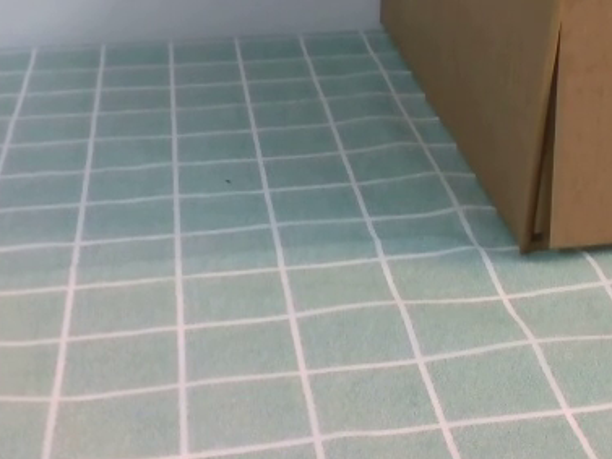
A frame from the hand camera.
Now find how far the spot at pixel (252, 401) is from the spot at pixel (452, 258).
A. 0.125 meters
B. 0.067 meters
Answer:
A
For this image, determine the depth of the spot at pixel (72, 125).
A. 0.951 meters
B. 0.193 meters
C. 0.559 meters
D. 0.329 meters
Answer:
C
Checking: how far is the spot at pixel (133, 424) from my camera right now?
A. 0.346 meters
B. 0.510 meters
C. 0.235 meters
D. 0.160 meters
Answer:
A
